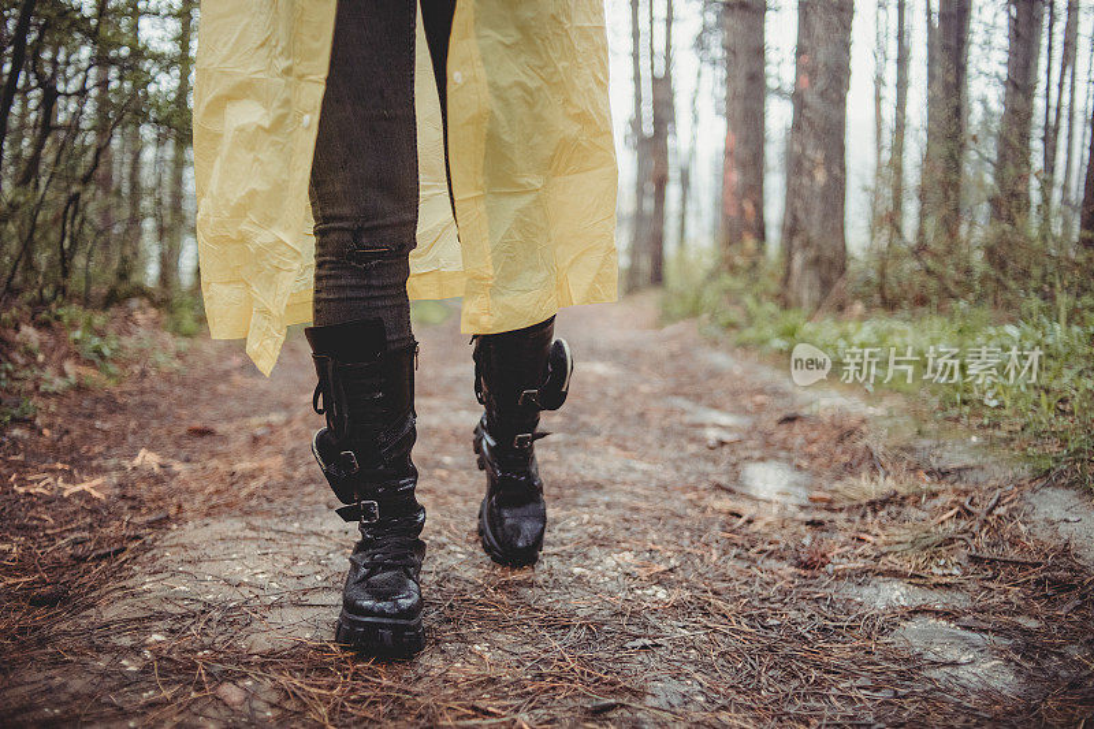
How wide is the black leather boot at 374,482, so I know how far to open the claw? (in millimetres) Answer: 101 mm
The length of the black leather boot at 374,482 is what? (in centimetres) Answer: 39.6 cm
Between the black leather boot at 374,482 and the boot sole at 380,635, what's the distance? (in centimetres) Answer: 17.6 cm
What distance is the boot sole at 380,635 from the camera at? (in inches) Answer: 35.4 in
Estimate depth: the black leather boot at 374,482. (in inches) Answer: 38.0 in
